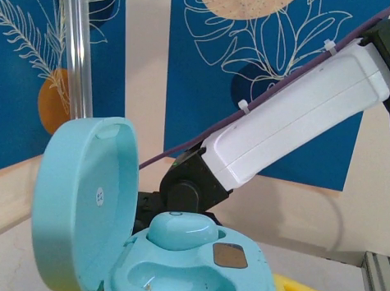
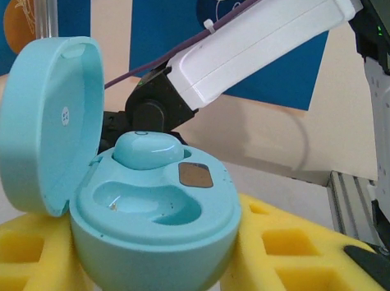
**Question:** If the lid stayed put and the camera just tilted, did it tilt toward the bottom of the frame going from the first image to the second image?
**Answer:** yes

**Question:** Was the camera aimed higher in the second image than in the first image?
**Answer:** no

